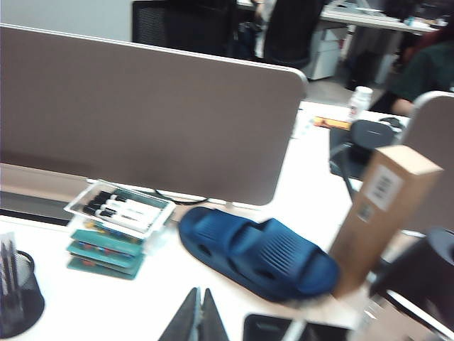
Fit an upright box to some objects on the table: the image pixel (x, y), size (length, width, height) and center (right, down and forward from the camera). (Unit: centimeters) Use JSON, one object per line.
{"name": "blue slipper", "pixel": [268, 258], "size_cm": [31.1, 9.5, 11.4], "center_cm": [4.2, 14.5, 60.3]}

